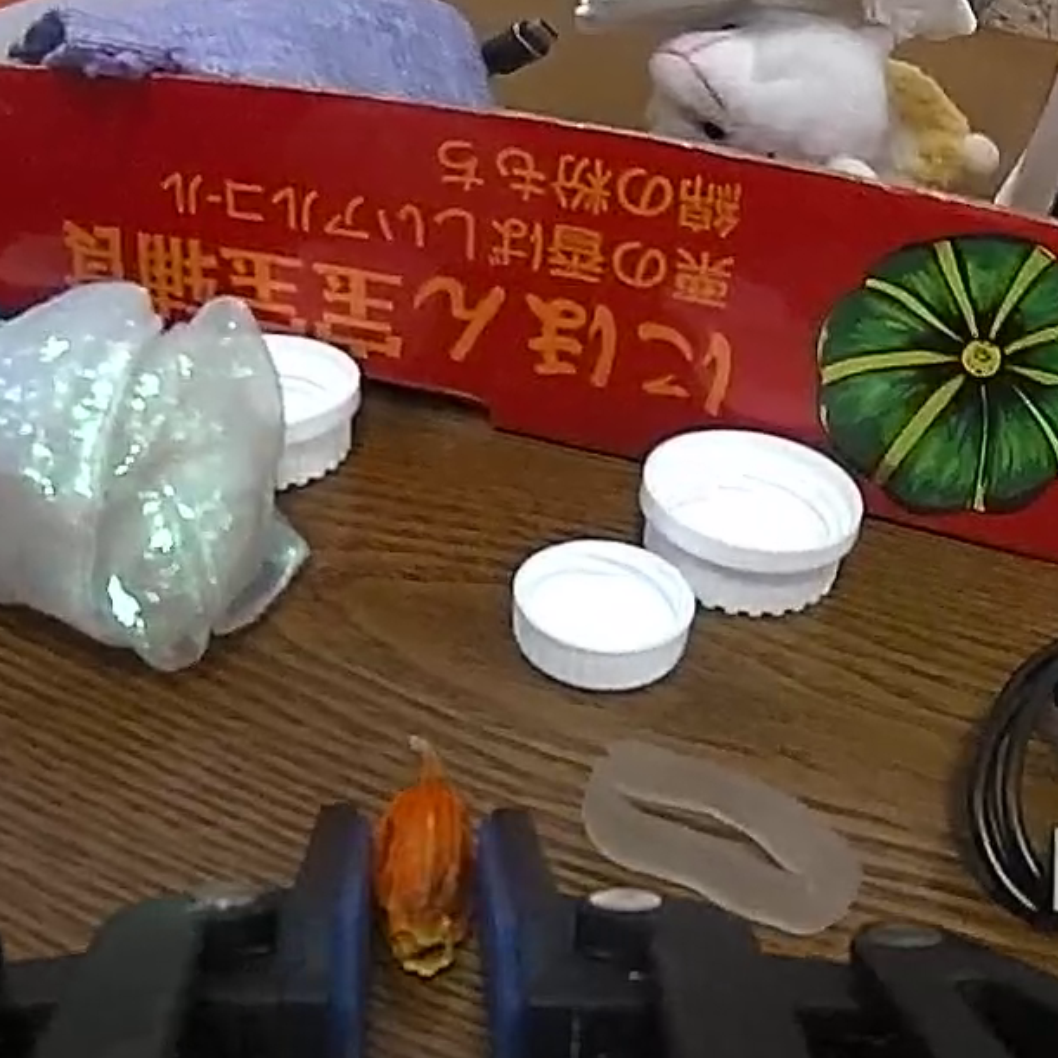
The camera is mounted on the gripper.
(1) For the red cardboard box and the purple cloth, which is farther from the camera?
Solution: The purple cloth is further away.
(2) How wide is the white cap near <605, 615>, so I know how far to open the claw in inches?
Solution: 1.2in or so.
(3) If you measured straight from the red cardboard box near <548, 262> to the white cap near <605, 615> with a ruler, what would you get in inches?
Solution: About 3.0in, straight-line.
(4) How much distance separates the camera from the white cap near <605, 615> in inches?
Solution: Somewhere near 8.2in.
